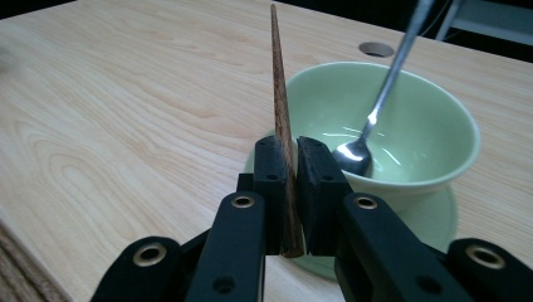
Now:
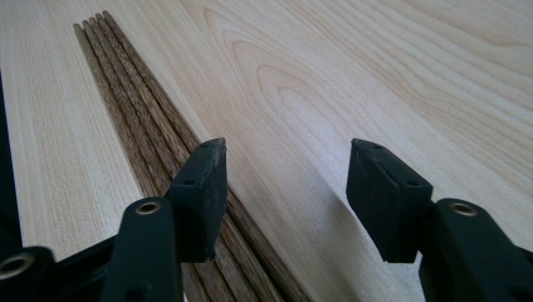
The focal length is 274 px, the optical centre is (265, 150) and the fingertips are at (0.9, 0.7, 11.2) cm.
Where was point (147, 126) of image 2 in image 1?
out of view
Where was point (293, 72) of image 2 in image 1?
[75, 155]
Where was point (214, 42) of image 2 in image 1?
[19, 144]
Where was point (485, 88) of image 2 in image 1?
[189, 143]
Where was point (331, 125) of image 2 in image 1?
[93, 182]
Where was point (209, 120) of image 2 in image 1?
[5, 197]
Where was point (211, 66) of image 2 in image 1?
[14, 161]
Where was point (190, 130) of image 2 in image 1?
out of view
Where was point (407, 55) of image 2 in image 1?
[152, 132]
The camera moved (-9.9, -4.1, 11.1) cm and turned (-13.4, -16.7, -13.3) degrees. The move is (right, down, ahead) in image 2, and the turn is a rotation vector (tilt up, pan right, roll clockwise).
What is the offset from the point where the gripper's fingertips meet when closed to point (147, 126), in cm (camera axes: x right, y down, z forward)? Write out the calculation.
Match in image 1: out of view, so can't triangulate
Depth ≈ 14.1 cm
Right of the camera = (x - centre x) · depth / focal length = (147 - 265) · 14.1 / 274 = -6.1 cm
Down from the camera = (y - centre y) · depth / focal length = (126 - 150) · 14.1 / 274 = -1.2 cm
From the fingertips = (right, down, depth) - fingertips = (-6.1, -1.2, 14.1) - (0.9, 0.7, 11.2) = (-7.0, -1.9, 2.9) cm
Between the fingers? no
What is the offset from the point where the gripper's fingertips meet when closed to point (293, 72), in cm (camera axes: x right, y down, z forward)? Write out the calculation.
Match in image 1: (75, 155)
Lens distortion: small
Corrected for the turn = (75, 155) rotated by (13.4, 16.7, 13.3) degrees = (181, 63)
Parallax in x = 181 - 293 = -112 px
Pixels from centre = 181 - 265 = -84 px
Depth = (focal length · move right - pixels from centre · move ahead) / parallax = (274 · (-9.9) - (-84) · 11.1) / (-112) = (-2712.6 - (-932.4)) / (-112) = -1780.2 / (-112) = 15.9 cm
Right of the camera = (x - centre x) · depth / focal length = (293 - 265) · 15.9 / 274 = 1.6 cm
Down from the camera = (y - centre y) · depth / focal length = (72 - 150) · 15.9 / 274 = -4.5 cm
From the fingertips = (right, down, depth) - fingertips = (1.6, -4.5, 15.9) - (0.9, 0.7, 11.2) = (0.7, -5.2, 4.7) cm
Between the fingers? no
